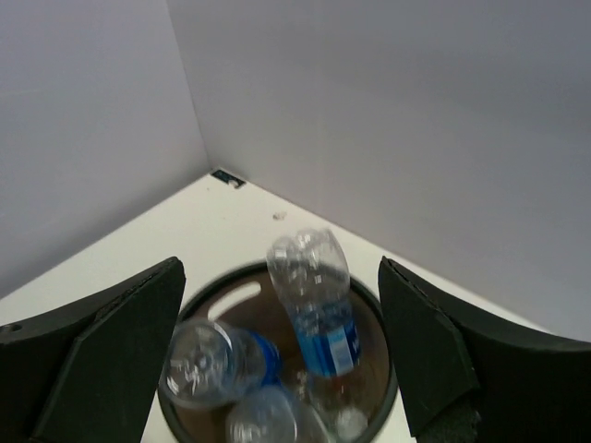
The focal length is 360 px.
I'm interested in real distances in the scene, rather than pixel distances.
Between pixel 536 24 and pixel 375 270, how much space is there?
1.397 feet

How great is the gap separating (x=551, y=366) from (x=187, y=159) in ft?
3.10

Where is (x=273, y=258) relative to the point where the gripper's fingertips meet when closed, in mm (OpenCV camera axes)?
(-13, 11, 166)

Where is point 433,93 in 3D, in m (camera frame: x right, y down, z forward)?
(0.183, -0.177, 0.477)

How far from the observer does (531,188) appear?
1.504ft

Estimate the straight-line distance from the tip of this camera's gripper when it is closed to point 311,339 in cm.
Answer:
18.3

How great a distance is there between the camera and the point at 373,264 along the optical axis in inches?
26.41

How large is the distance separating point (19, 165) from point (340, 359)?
676 mm

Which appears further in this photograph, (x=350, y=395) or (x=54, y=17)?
(x=54, y=17)

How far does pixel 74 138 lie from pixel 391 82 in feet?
1.97

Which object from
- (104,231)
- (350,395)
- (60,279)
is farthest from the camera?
(104,231)

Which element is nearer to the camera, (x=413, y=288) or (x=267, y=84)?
(x=413, y=288)

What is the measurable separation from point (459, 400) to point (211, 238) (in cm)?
71.7

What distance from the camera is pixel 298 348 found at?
16.30 inches

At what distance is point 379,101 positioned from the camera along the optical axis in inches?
21.15

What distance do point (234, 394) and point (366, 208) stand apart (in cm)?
46.7

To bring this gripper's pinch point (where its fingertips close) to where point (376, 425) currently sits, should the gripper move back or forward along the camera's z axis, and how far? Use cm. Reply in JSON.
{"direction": "forward", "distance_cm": 10.8}

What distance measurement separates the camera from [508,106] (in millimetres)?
425

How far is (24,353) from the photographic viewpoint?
6.2cm

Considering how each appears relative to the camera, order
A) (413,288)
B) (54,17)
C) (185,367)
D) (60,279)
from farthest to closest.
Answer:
(60,279) > (54,17) > (185,367) > (413,288)

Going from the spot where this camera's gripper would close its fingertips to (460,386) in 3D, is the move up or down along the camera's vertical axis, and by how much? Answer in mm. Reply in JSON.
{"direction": "down", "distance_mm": 17}

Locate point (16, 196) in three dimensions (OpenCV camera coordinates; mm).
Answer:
(-520, -58, 665)

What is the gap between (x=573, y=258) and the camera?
0.47 meters

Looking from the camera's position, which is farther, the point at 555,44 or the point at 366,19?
the point at 366,19

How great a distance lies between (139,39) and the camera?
719mm

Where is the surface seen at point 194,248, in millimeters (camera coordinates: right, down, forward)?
(-208, 44, 741)

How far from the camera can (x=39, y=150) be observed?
0.66 meters
